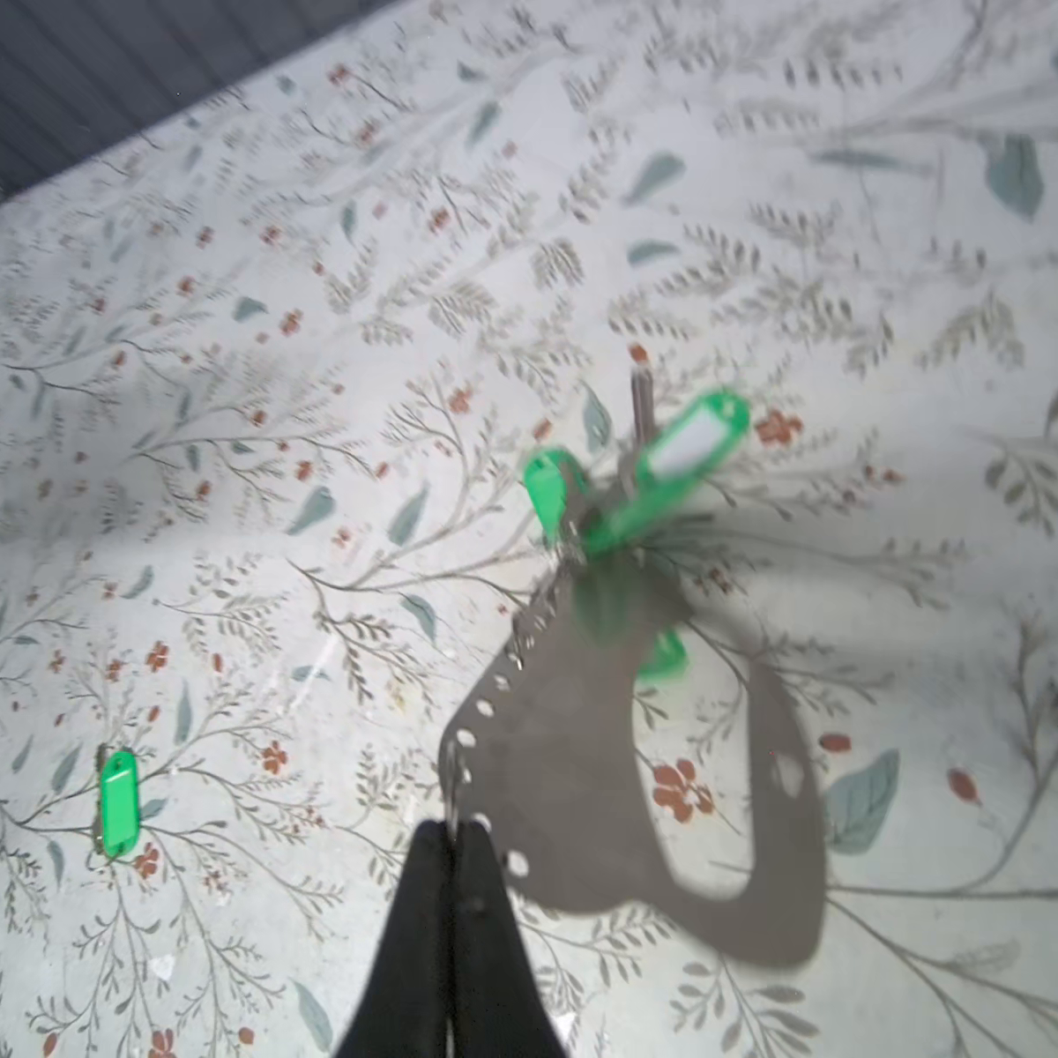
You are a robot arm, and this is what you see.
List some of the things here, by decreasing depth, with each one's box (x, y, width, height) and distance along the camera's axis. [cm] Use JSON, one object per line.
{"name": "green plastic object", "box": [99, 749, 41, 111], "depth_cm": 31.0}
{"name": "green plastic object", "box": [523, 448, 66, 97], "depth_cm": 25.7}
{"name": "green plastic object", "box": [582, 389, 167, 166], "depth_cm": 23.0}
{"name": "green plastic object", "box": [637, 630, 52, 52], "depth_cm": 21.4}

